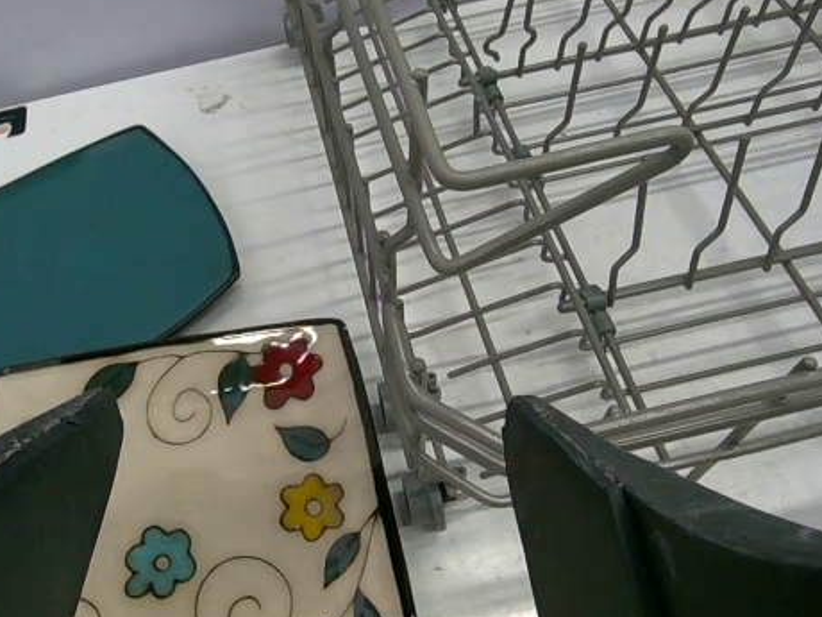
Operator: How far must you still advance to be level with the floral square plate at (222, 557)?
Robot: 49 millimeters or so.
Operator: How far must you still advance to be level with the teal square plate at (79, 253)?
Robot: 244 millimeters or so.
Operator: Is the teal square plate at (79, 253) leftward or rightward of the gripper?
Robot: Left!
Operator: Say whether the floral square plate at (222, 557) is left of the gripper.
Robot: Yes
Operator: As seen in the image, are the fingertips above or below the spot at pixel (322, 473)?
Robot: The fingertips appear above the spot at pixel (322, 473) in the image.
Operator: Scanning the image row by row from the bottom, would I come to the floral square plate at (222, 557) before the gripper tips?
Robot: Yes.
